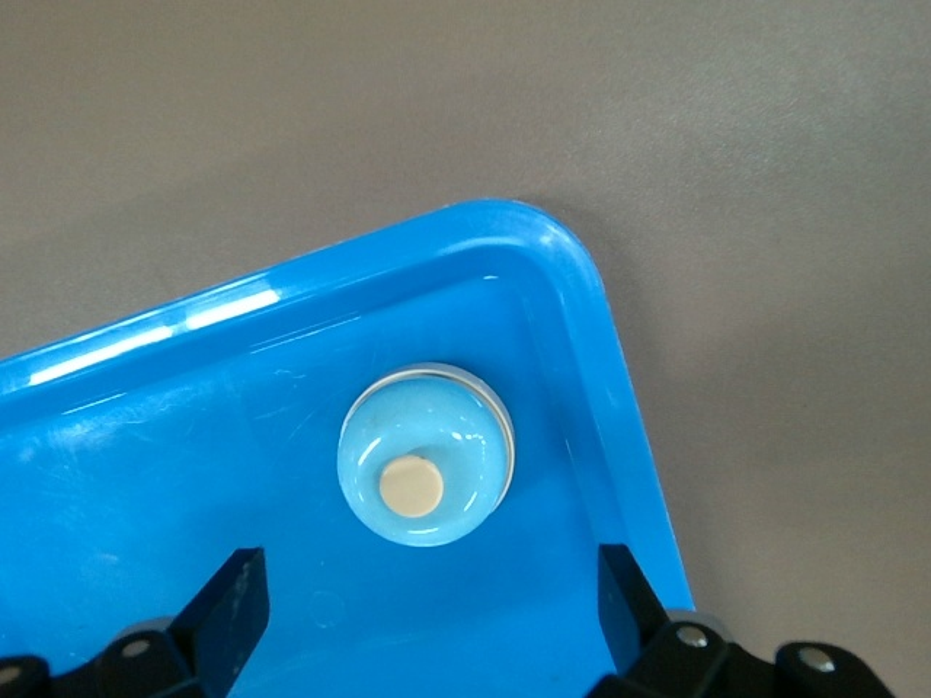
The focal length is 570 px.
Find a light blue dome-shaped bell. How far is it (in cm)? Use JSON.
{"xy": [425, 458], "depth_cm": 17.6}
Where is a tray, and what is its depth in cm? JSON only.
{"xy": [169, 435], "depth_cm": 22.4}
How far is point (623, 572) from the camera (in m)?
0.131
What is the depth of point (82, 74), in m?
0.209
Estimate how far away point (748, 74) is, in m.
0.190
